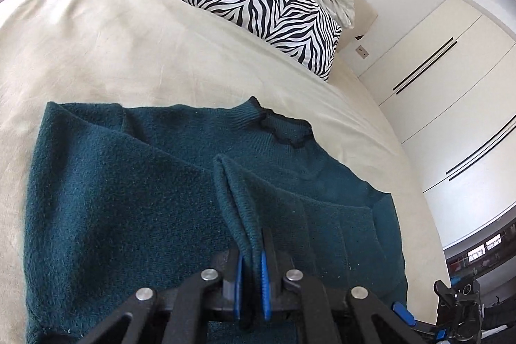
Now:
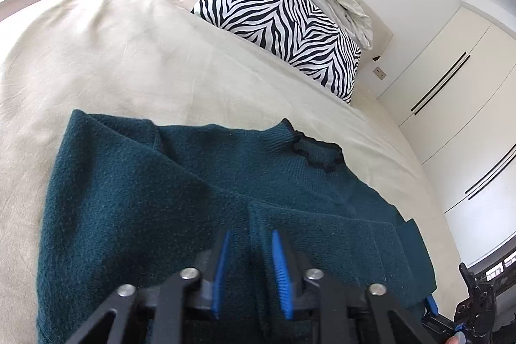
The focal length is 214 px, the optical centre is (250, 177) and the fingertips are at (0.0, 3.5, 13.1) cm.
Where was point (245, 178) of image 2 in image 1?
[210, 154]
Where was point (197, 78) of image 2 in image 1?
[168, 59]
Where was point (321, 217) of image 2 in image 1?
[282, 193]
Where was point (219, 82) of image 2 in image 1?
[189, 63]
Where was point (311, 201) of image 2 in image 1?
[276, 176]
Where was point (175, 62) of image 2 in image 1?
[146, 45]
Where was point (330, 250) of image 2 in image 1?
[290, 229]
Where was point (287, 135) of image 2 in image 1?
[254, 113]
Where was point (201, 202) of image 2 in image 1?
[168, 175]
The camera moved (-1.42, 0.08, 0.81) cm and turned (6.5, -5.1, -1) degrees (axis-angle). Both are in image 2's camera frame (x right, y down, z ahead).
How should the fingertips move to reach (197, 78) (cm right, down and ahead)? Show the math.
Match in image 1: (168, 59)
Lens distortion: too large to triangulate
Estimated depth ≈ 23.0 cm
Right of the camera ≈ -6.3 cm
Down from the camera ≈ -11.8 cm
Offset = (right, down, depth) - fingertips = (-6.3, -11.8, 23.0) - (0.0, 3.5, 13.1) = (-6.3, -15.3, 9.9) cm
If I closed now, would that point be between the fingertips? no
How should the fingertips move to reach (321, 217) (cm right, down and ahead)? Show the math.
Match in image 1: (282, 193)
Lens distortion: too large to triangulate
Estimated depth ≈ 18.3 cm
Right of the camera ≈ 6.4 cm
Down from the camera ≈ 3.6 cm
Offset = (right, down, depth) - fingertips = (6.4, 3.6, 18.3) - (0.0, 3.5, 13.1) = (6.4, 0.1, 5.2) cm
If I closed now, would that point be between the fingertips? no
